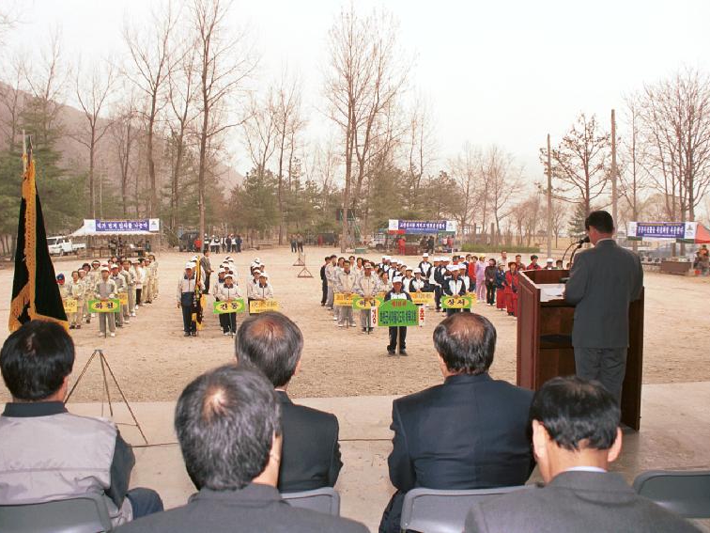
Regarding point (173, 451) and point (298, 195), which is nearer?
point (173, 451)

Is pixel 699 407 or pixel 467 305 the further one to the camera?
pixel 467 305

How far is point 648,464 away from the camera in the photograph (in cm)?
397

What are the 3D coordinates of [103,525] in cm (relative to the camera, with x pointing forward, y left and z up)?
(193, 79, -81)

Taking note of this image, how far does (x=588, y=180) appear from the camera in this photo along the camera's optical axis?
14665 mm

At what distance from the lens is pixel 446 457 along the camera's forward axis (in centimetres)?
218

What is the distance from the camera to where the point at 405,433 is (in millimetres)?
2244

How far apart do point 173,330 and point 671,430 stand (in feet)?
30.6

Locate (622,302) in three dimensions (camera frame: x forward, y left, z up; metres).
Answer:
(4.04, -1.74, -0.23)

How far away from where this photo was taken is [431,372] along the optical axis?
8057 mm

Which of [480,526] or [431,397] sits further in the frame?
[431,397]

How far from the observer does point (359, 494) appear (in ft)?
11.5

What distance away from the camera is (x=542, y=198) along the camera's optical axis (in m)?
39.3

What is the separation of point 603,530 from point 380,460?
9.30ft

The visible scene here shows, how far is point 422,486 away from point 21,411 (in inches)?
56.9

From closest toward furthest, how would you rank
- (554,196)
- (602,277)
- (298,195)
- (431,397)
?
1. (431,397)
2. (602,277)
3. (554,196)
4. (298,195)

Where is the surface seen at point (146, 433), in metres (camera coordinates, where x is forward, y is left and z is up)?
(4.65, 1.58, -1.27)

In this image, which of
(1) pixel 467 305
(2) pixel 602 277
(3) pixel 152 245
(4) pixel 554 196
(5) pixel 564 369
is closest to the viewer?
(2) pixel 602 277

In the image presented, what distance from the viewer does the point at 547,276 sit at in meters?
5.10

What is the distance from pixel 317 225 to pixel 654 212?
101ft

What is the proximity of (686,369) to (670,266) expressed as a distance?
2135 centimetres

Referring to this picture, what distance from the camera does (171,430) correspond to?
4762 millimetres

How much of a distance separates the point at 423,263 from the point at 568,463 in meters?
14.9
